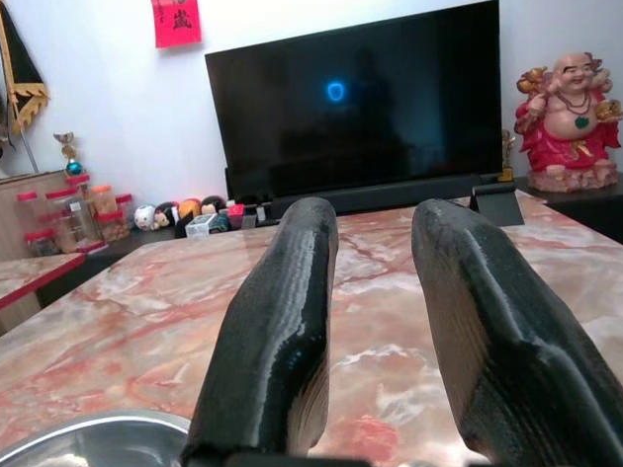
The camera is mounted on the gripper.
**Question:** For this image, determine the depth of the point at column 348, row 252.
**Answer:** Roughly 65.5cm.

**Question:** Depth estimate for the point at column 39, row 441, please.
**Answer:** Roughly 23.3cm.

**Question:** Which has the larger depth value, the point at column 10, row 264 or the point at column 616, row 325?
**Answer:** The point at column 10, row 264.

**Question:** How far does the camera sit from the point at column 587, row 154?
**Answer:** Roughly 130.9cm.

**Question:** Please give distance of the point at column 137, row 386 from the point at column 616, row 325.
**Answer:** Roughly 45.0cm.

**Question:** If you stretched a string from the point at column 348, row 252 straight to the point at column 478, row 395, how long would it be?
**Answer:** Roughly 58.8cm.

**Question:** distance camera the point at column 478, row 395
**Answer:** Roughly 6.8cm.

